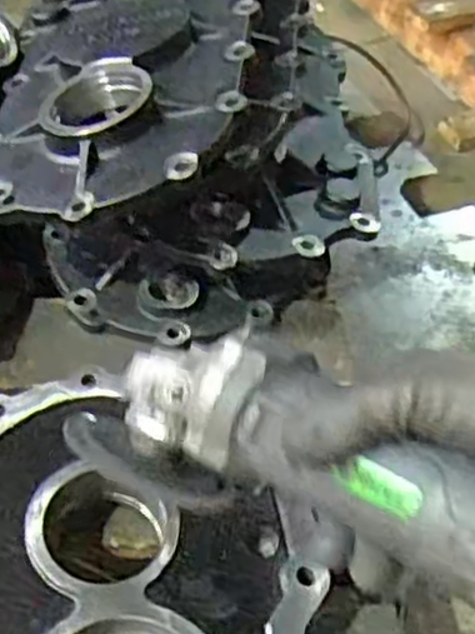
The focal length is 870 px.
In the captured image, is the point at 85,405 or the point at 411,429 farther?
the point at 85,405

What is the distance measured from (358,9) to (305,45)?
49.3cm

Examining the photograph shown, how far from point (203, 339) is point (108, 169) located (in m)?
0.150

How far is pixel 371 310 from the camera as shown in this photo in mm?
891

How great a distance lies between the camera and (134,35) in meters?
0.671

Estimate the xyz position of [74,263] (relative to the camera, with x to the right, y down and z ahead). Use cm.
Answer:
(-12.7, -4.2, 67.4)

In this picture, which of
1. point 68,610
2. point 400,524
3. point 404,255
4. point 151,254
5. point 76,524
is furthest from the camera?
point 404,255

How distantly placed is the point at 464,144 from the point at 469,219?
124 mm

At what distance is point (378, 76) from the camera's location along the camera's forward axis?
1.080m

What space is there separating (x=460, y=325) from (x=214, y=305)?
1.088 feet

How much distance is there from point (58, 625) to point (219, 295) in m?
0.278

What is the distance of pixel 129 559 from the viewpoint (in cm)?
56.2

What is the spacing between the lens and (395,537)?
0.377 m

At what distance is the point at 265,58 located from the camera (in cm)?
70.8

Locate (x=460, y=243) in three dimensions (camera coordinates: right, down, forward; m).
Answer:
(0.242, -0.081, 0.971)

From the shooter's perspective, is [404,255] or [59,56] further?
[404,255]

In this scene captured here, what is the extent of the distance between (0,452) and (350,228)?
1.041 feet

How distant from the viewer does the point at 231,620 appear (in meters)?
0.490

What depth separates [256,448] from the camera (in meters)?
0.405

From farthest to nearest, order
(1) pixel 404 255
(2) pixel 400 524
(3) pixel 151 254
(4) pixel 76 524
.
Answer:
1. (1) pixel 404 255
2. (3) pixel 151 254
3. (4) pixel 76 524
4. (2) pixel 400 524

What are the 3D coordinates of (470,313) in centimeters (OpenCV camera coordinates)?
(23.4, -0.4, 90.4)

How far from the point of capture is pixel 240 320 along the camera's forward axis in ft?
2.184

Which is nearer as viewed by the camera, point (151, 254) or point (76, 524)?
point (76, 524)
